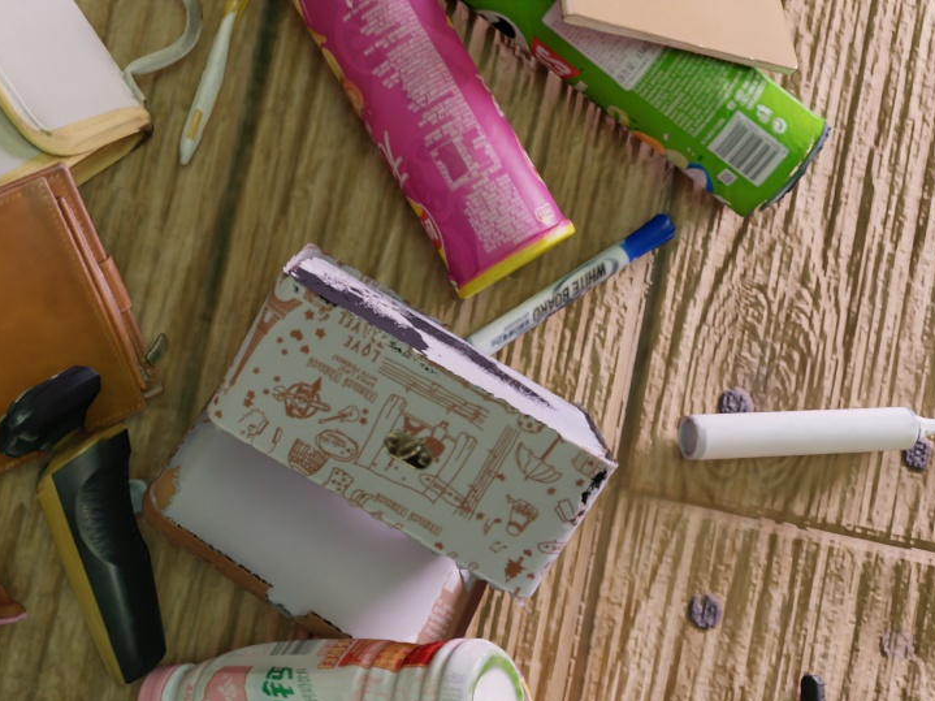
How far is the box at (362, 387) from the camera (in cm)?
59.9
